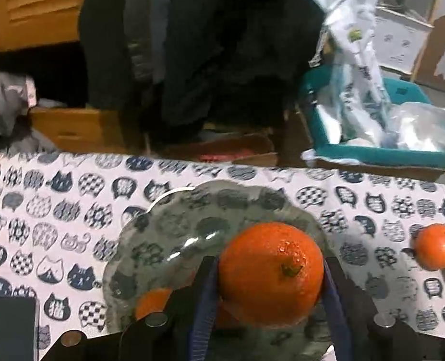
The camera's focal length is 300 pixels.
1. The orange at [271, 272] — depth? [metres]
~0.099 metres
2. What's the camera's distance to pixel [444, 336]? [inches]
~10.2 inches
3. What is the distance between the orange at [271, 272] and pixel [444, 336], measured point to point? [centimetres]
~35.1 centimetres
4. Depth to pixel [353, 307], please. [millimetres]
~78 millimetres
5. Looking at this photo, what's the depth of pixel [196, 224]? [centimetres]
~37.2 centimetres
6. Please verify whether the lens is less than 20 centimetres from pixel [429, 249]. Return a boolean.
false
